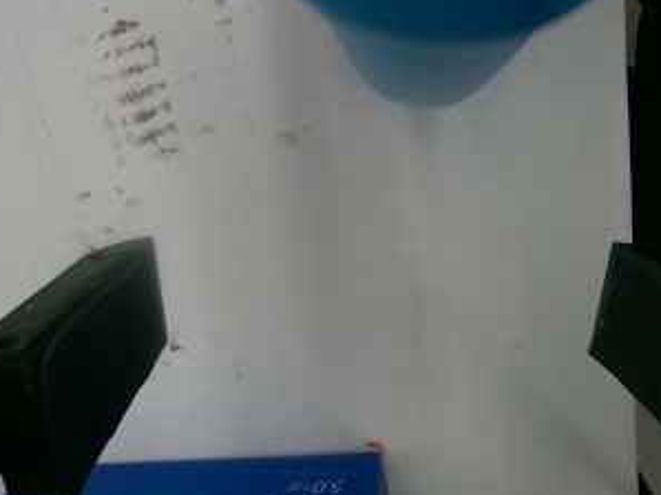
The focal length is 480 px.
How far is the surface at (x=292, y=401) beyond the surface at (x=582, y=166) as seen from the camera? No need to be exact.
Around 2 inches
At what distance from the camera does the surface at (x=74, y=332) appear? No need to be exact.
Around 3 inches
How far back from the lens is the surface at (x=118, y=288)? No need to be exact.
Around 3 inches
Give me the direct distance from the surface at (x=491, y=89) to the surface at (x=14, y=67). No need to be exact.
Around 10 inches
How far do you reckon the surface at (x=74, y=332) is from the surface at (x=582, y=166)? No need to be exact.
Around 9 inches
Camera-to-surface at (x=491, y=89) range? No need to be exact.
Around 9 inches
